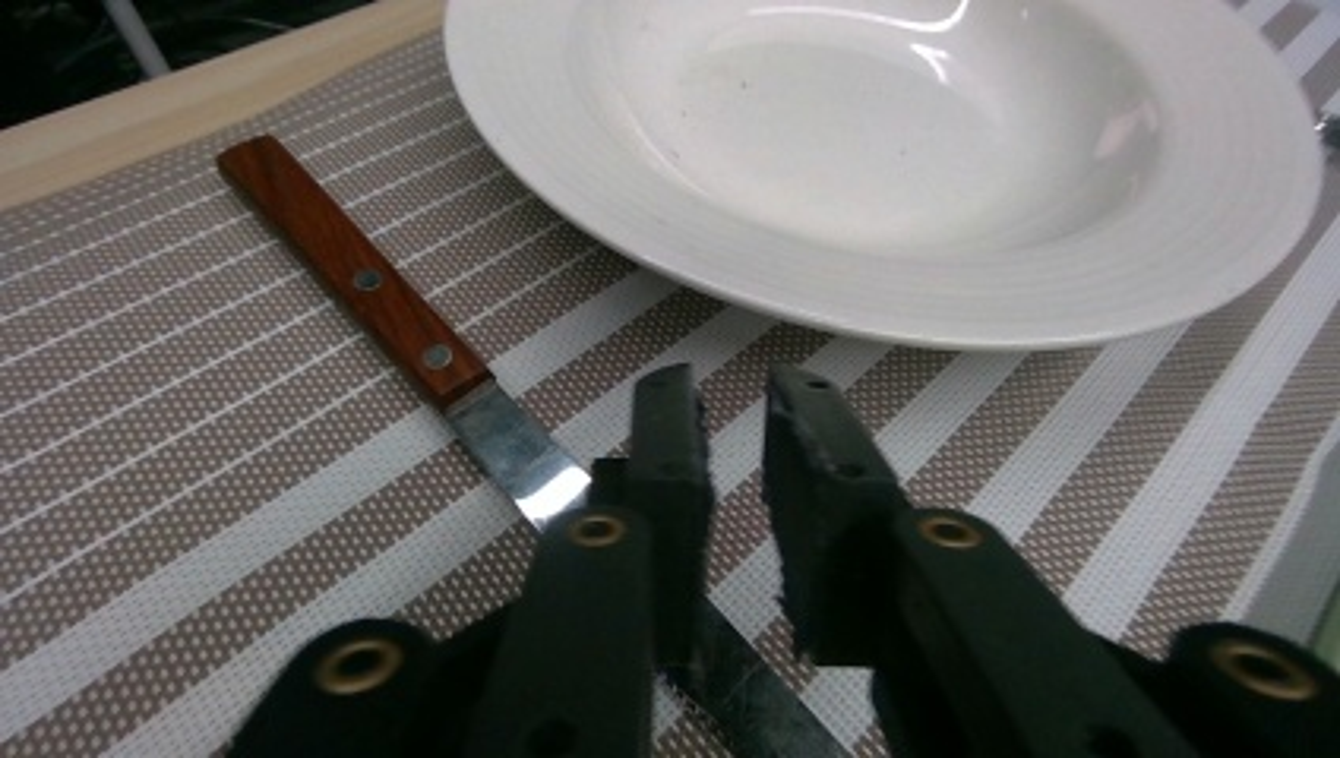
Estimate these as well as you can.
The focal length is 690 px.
The width of the knife handle near (263, 168) is 1.4 cm.
